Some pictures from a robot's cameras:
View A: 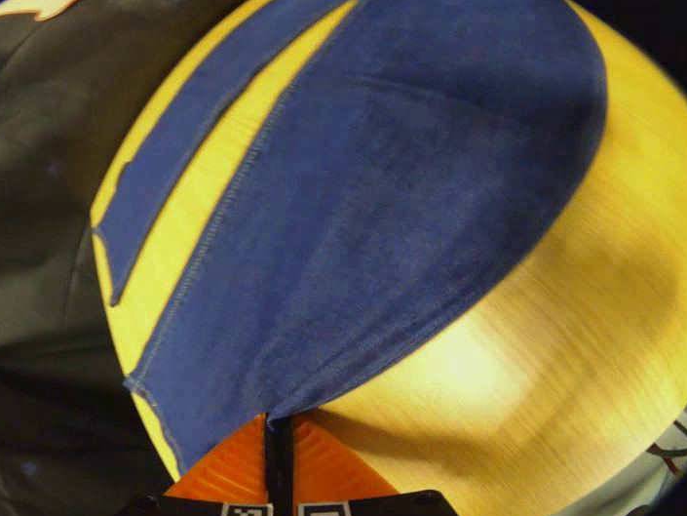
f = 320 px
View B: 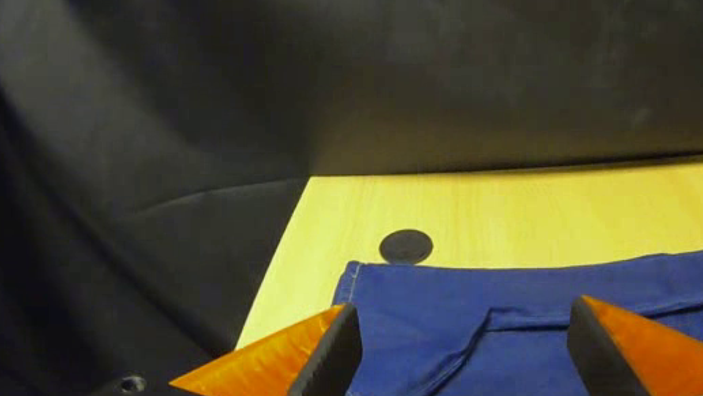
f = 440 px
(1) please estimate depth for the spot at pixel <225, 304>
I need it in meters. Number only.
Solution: 0.72
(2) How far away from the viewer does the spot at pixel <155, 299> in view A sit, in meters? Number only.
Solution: 0.24
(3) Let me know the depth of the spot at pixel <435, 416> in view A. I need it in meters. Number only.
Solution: 0.11
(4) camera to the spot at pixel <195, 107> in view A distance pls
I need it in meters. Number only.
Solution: 0.30
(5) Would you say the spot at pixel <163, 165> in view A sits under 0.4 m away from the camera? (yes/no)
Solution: yes
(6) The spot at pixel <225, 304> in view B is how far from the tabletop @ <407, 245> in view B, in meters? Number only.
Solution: 0.44
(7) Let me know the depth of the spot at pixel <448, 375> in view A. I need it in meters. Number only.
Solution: 0.11
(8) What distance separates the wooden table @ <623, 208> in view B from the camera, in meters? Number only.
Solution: 0.40
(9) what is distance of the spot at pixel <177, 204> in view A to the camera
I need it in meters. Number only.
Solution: 0.26
